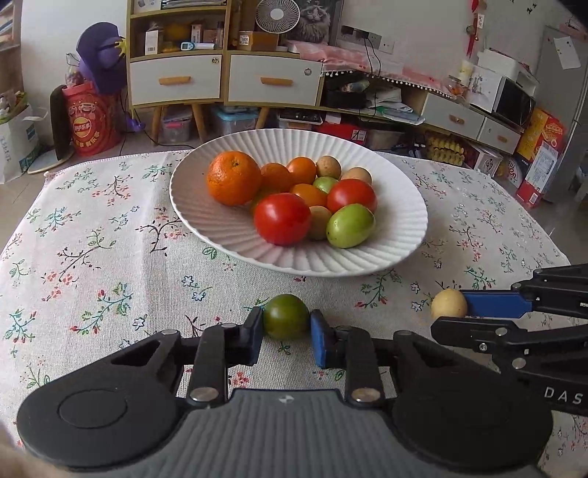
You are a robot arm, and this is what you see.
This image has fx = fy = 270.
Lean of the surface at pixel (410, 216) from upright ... 58°
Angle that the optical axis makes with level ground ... 42°
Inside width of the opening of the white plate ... 19 centimeters
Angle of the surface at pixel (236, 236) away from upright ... 62°
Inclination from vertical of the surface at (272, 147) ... 63°
